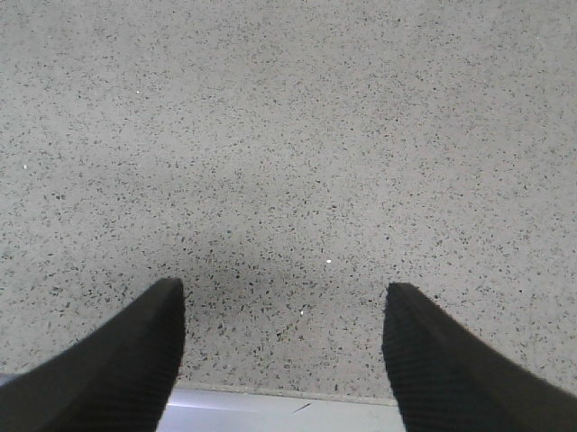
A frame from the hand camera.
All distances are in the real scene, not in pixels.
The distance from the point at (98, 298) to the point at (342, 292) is 16.1 cm.
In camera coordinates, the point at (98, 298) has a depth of 29.1 cm.
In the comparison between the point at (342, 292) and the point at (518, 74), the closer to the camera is the point at (342, 292).
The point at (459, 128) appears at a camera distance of 37.5 cm.
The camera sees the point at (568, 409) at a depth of 6.3 cm.
